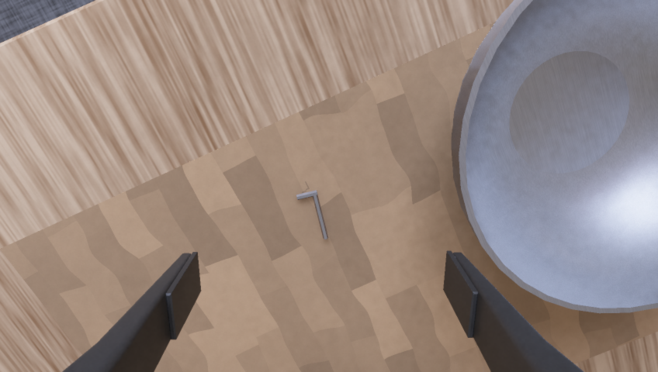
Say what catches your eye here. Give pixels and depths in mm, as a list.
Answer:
- hex key (317, 209): 268 mm
- bowl (565, 150): 265 mm

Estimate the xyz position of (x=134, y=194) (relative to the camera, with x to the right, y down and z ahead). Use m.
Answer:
(-0.116, 0.005, 0.261)

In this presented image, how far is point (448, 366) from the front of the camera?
0.32 metres

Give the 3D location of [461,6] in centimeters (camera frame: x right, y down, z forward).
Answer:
(7.2, -9.8, 24.0)

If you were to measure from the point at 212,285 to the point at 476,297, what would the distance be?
189 millimetres

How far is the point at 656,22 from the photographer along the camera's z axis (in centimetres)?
23.4

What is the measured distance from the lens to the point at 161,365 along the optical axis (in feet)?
0.98

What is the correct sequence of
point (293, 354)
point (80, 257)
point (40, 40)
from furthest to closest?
point (293, 354)
point (80, 257)
point (40, 40)

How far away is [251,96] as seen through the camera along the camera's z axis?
248 millimetres

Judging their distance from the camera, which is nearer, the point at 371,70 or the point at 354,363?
the point at 371,70

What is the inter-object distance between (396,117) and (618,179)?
142 mm

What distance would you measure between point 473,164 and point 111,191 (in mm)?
211

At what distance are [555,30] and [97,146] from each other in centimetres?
26.4

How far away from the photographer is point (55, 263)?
10.71 inches

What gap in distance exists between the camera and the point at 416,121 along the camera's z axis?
25.8cm

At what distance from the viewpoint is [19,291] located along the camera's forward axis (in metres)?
0.28

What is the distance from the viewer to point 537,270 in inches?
9.27

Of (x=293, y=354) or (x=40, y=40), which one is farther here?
(x=293, y=354)
